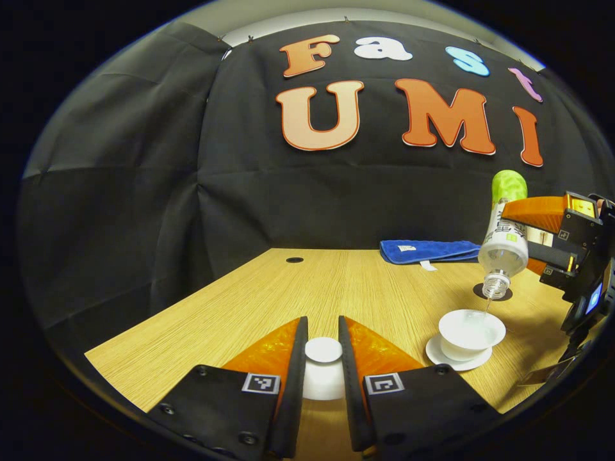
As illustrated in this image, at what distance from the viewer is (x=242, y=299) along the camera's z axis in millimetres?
361

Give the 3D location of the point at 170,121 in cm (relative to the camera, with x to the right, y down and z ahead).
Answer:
(-47.3, -41.8, 47.9)

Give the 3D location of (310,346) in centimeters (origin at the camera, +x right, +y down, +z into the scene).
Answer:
(0.1, 7.7, 10.2)

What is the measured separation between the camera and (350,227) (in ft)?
2.27

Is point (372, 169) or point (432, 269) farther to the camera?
point (372, 169)

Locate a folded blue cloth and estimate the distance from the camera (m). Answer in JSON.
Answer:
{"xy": [428, 251], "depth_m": 0.546}

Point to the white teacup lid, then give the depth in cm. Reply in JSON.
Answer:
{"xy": [323, 351], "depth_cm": 9.8}

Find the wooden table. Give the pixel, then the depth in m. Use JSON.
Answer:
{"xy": [307, 291], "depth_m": 0.406}

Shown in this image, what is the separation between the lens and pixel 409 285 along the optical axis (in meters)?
0.40

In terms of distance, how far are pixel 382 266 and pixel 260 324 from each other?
399 millimetres

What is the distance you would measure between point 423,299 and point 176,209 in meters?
0.74

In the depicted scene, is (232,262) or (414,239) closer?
(414,239)

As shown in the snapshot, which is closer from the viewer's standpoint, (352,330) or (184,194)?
(352,330)

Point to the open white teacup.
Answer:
(471, 331)

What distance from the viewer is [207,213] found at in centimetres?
70.8

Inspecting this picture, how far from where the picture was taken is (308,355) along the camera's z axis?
9.5cm

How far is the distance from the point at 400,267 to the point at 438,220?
242 millimetres

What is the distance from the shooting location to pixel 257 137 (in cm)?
67.2

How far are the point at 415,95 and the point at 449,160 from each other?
0.907ft

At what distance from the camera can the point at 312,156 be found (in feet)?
2.13

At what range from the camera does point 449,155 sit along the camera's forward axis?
49.9 centimetres
